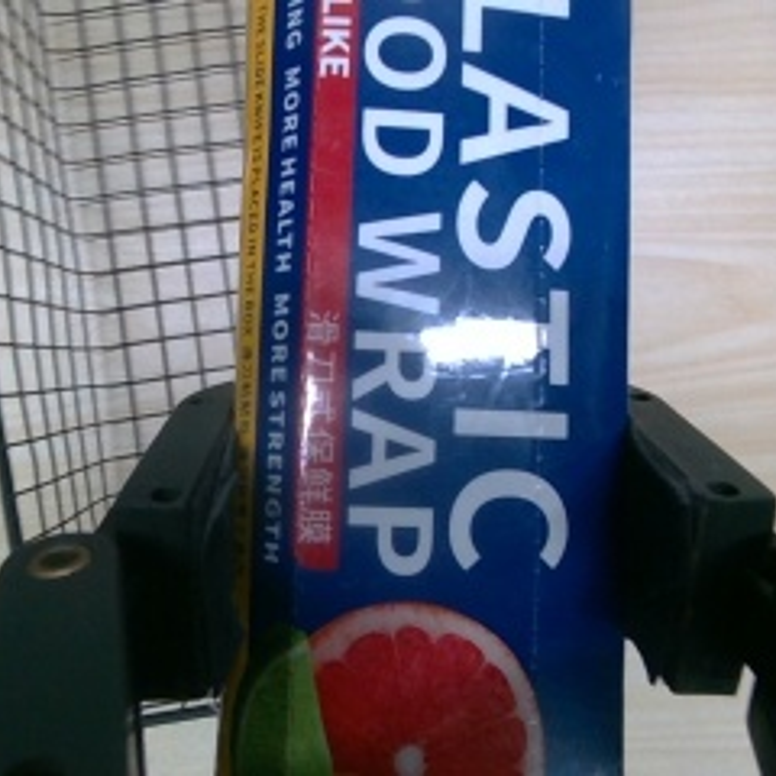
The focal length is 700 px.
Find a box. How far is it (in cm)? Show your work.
Pixel: (434, 347)
Edge pixels: (240, 384), (625, 391)
Span in pixels = √((625 - 240)² + (391 - 384)²) = 385 px
True span ≈ 4.6 cm
Depth = focal length · true span / span in pixels = 700 · 4.6 / 385 = 8.4 cm
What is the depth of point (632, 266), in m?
0.254
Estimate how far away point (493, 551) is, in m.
0.080
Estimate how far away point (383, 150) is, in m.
0.082
